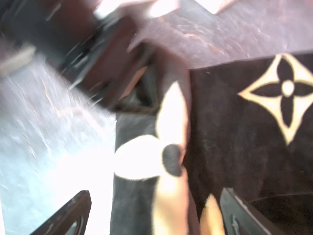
To line up with the star motif seen at (288, 88), the gripper must shift right.
The distance from the camera to the star motif seen at (288, 88) is nine inches.
Aligning the fingers with the star motif seen at (288, 88), as seen in the wrist camera, takes a vertical move of one inch up.
